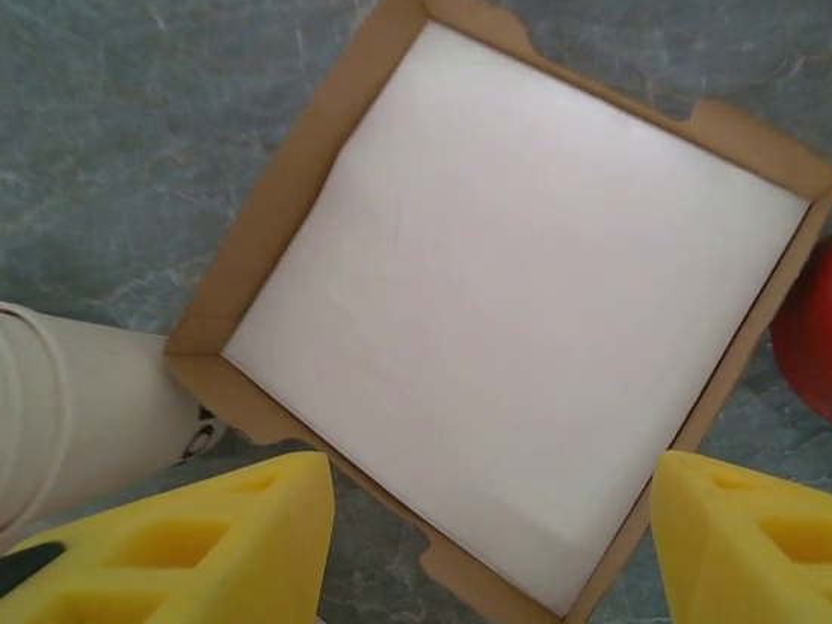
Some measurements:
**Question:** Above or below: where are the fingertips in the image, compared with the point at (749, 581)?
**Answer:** above

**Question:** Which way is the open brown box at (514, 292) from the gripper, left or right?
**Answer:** right

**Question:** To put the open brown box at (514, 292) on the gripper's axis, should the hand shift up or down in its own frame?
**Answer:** down

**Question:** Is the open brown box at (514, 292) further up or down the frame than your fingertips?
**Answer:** up

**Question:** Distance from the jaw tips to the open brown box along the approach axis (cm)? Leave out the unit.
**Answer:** 16.6

